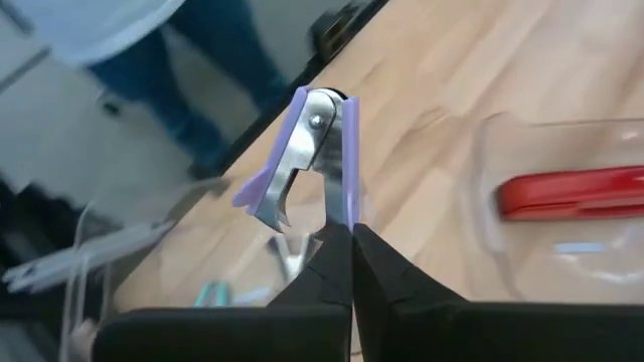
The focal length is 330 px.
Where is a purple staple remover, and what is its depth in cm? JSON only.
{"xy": [318, 137], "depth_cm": 12.9}
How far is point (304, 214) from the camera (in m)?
0.382
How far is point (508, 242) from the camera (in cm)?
34.5
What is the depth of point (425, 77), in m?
0.438
